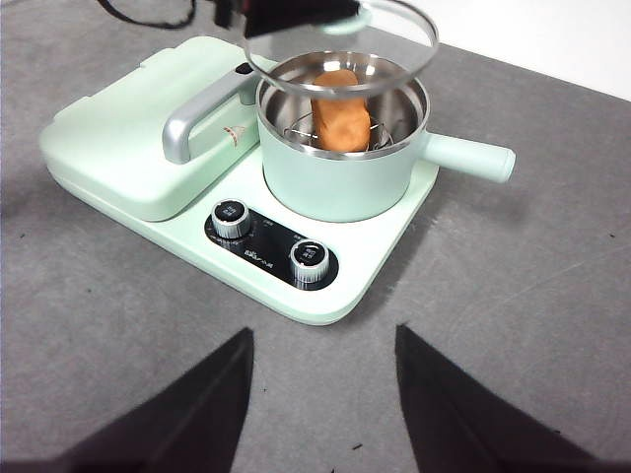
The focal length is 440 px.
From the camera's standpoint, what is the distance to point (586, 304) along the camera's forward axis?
43.8cm

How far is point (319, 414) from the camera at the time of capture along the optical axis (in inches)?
14.35

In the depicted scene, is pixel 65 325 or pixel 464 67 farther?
pixel 464 67

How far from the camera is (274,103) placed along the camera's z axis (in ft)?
1.377

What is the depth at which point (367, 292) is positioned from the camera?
439 millimetres

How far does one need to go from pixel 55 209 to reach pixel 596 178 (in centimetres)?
63.5

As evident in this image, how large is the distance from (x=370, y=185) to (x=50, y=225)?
1.131 feet

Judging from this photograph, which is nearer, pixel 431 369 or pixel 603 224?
pixel 431 369

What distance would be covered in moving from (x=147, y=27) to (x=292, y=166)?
52.8 cm

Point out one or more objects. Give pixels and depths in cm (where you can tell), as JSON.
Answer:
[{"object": "orange-brown potato", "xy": [340, 109], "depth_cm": 39.7}, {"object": "steamer", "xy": [340, 147]}]

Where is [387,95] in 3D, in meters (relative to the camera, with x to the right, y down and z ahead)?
(0.064, -0.138, 0.439)

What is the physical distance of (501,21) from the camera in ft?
2.221

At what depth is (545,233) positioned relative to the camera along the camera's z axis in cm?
49.3

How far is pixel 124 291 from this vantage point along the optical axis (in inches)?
16.92

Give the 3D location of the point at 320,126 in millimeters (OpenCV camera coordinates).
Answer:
(-2, -101, 413)

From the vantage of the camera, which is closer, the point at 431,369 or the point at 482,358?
the point at 431,369

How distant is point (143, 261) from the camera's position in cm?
45.1

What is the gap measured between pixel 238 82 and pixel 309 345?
26.1cm
